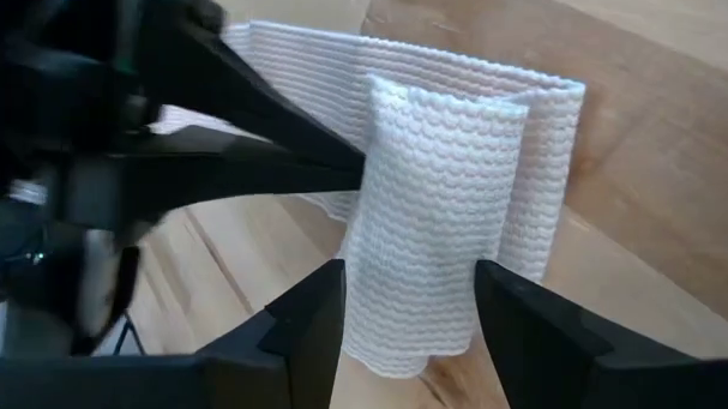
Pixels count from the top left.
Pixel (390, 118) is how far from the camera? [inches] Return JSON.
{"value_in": 4}
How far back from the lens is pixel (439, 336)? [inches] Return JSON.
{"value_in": 5}
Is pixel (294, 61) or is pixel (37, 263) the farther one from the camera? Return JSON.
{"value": "pixel (294, 61)"}
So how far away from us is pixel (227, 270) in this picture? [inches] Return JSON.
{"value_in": 10}
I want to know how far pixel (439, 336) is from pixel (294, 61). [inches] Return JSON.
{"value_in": 5}
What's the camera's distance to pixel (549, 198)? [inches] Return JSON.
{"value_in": 4}
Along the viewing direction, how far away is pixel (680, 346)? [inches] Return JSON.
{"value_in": 4}
